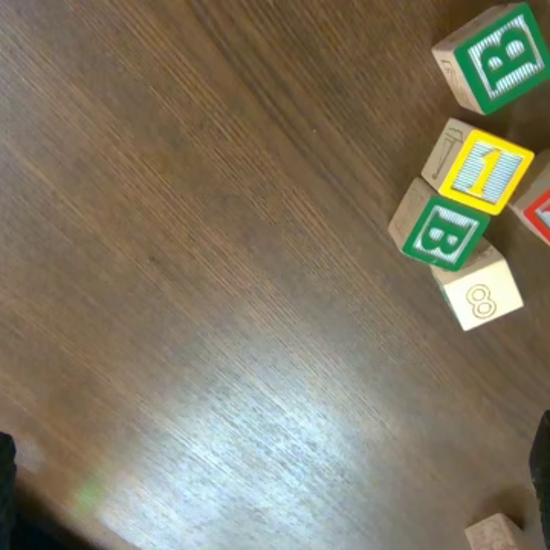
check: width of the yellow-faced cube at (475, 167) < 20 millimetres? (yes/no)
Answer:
No
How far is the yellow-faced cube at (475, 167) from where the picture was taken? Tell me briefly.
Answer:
208 millimetres or so.
